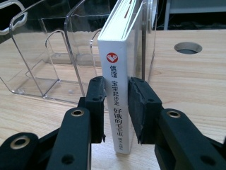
The white book at <115, 59> further away than point <218, 93>?
A. No
B. Yes
Answer: A
Not the pixel distance, the real one: how far is point <225, 81> from the white book at <115, 59>?
A. 218 millimeters
B. 125 millimeters
C. 42 millimeters
D. 72 millimeters
Answer: A
Would you say point <119, 148> sits under 400 millimeters away from the camera?
A. Yes
B. No
Answer: A
Between point <0, 127> and point <111, 61>, what's closest to the camera?
A. point <0, 127>
B. point <111, 61>
Answer: B
Under 410 millimeters from the camera, point <106, 128>?
A. Yes
B. No
Answer: A
For the log: distance between point <218, 93> and point <0, 127>?
A. 314 millimeters
B. 196 millimeters
Answer: A
distance camera point <24, 130>
A. 450 millimeters
B. 44 millimeters
C. 207 millimeters
D. 95 millimeters
Answer: C
Let me know the depth of point <225, 81>.
A. 231 millimeters
B. 148 millimeters
C. 360 millimeters
Answer: A
